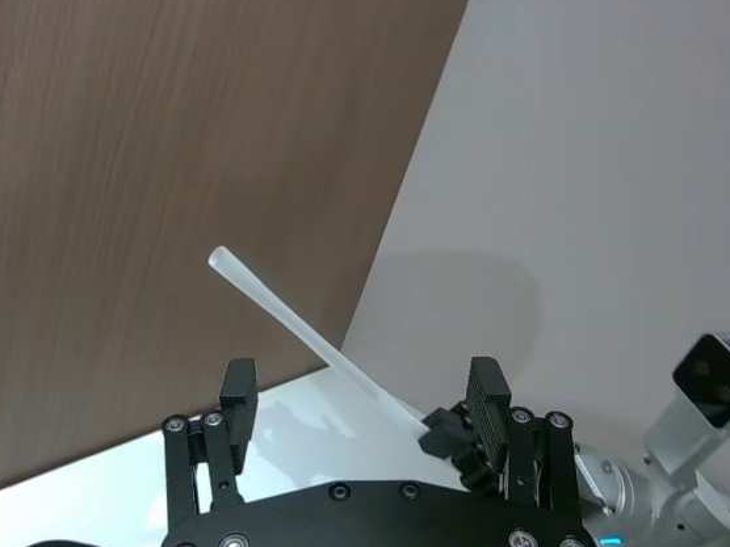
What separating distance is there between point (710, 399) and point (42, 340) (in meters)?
0.442

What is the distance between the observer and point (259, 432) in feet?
1.955

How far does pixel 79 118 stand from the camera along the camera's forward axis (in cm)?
32.7

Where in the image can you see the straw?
(319,343)

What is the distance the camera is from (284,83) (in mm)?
470

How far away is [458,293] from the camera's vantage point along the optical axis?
0.734 metres

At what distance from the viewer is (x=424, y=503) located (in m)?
0.116

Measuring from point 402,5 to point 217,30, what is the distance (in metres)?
0.260

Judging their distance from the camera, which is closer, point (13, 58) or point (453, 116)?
point (13, 58)

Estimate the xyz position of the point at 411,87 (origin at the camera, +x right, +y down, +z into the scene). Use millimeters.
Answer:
(59, -239, 660)

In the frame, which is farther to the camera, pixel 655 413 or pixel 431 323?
pixel 431 323

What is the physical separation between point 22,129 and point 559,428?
13.02 inches

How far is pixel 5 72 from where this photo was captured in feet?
0.921

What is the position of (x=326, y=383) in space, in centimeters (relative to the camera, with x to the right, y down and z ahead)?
(-5.9, 16.6, 77.8)

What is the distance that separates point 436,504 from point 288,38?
43.0cm

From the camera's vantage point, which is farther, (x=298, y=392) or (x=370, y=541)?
(x=298, y=392)

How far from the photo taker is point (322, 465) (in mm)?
583

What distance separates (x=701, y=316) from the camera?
0.589 metres
